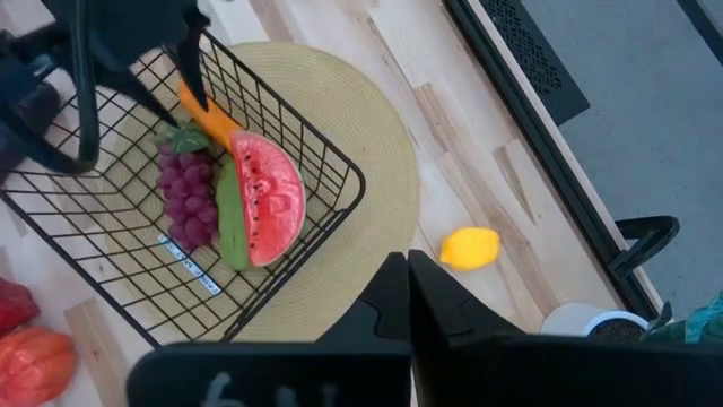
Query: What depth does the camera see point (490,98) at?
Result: 46.7 centimetres.
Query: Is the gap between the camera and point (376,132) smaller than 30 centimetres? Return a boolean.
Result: False
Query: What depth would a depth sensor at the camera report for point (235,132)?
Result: 38.9 centimetres.
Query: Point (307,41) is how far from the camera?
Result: 46.5 centimetres.
